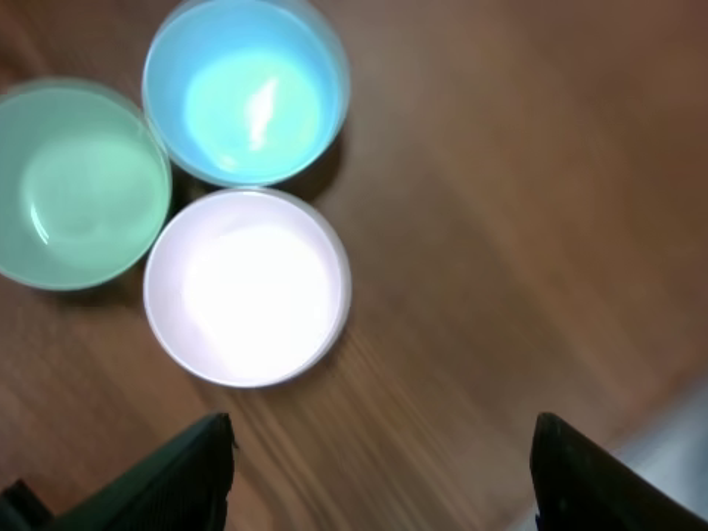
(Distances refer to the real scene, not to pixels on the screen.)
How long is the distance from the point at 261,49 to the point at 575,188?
25.2 centimetres

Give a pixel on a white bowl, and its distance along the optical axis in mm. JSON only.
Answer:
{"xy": [248, 288], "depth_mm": 337}

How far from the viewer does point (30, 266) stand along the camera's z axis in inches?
11.83

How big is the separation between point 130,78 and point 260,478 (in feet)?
0.95

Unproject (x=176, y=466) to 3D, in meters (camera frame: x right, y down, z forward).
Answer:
(-0.027, 0.030, 0.073)

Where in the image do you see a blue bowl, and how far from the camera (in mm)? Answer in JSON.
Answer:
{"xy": [248, 92], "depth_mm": 341}

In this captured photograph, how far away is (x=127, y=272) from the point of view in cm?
33.3

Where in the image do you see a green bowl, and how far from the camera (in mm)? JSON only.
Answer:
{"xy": [58, 183], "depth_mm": 331}

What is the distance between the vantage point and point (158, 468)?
0.235 feet

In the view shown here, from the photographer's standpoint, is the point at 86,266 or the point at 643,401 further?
the point at 643,401

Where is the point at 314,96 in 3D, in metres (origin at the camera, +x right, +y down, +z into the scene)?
(-0.027, -0.118, 0.338)

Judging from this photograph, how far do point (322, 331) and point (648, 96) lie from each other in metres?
0.31

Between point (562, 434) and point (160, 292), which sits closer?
point (562, 434)

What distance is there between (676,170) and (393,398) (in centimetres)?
28.6

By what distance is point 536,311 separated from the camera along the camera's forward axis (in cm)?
35.2

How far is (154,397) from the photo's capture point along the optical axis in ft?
1.09

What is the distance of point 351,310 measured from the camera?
0.34 m

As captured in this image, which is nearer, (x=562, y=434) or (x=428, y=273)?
(x=562, y=434)

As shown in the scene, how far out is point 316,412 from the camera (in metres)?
0.34

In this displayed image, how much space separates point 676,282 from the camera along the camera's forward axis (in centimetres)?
35.9
